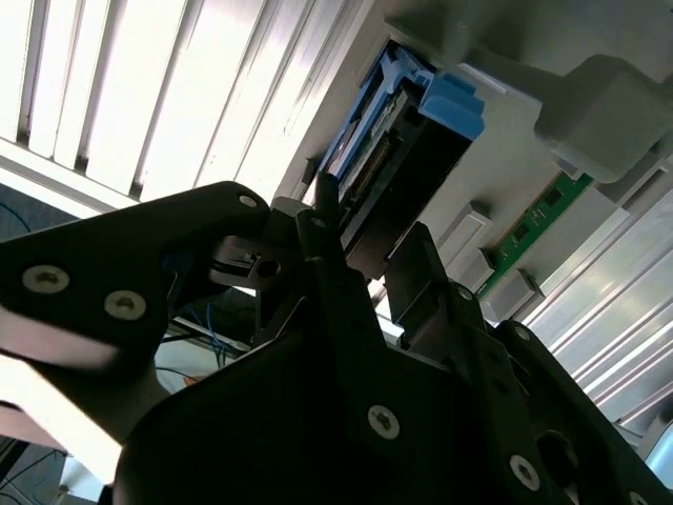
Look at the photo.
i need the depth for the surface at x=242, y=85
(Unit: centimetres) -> 25.6 cm
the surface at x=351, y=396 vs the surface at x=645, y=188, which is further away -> the surface at x=645, y=188
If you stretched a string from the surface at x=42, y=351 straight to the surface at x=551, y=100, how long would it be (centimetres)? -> 14.3 cm
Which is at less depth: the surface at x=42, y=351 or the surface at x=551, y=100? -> the surface at x=42, y=351
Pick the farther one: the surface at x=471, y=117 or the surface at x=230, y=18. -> the surface at x=230, y=18
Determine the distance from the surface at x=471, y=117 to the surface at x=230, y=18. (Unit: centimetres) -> 19.1 cm
